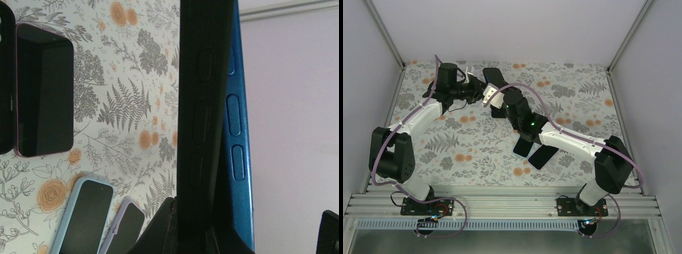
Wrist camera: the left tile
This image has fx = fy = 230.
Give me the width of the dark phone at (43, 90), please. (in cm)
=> Around 6.6 cm
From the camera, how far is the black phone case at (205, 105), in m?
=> Around 0.059 m
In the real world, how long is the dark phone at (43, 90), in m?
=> Around 0.145 m
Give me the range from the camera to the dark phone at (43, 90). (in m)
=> Around 0.267 m
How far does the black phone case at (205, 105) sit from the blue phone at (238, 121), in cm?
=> Around 2.0 cm
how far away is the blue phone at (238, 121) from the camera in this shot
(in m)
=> Around 0.075 m
